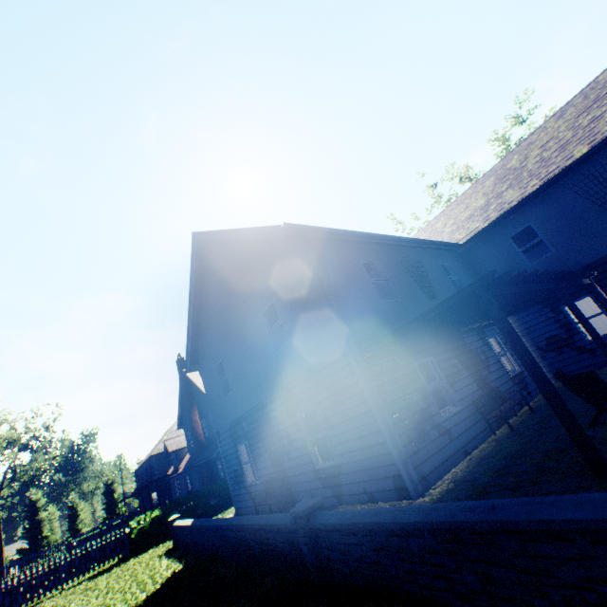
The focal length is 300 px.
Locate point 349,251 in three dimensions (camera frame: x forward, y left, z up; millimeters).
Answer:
(9633, -1460, 1641)

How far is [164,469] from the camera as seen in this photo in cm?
4281

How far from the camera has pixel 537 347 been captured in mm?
12672

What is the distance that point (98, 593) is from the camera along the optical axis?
9555mm

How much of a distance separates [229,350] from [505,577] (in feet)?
36.7

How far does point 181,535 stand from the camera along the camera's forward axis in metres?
10.8

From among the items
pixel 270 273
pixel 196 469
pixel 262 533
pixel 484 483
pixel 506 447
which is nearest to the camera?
pixel 484 483

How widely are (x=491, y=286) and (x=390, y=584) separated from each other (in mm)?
4991

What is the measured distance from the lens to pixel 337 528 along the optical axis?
427 centimetres

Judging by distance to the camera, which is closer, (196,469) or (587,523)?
(587,523)

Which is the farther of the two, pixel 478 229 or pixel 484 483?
pixel 478 229

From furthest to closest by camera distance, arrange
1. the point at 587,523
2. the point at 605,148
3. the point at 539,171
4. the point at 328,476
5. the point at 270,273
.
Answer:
the point at 539,171 → the point at 605,148 → the point at 270,273 → the point at 328,476 → the point at 587,523

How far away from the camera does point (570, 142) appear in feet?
40.3

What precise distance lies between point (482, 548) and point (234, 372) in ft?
34.9

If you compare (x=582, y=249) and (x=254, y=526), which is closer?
(x=254, y=526)

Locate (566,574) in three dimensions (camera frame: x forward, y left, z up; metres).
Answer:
(2.28, -1.98, -2.04)

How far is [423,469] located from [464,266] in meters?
10.5

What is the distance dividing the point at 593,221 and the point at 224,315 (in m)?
14.5

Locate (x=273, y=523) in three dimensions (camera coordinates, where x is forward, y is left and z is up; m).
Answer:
(5.61, 0.55, -4.06)

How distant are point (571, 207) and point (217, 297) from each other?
568 inches

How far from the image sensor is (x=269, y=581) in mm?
5551

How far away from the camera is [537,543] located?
2414mm

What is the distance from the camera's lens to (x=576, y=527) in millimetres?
2197
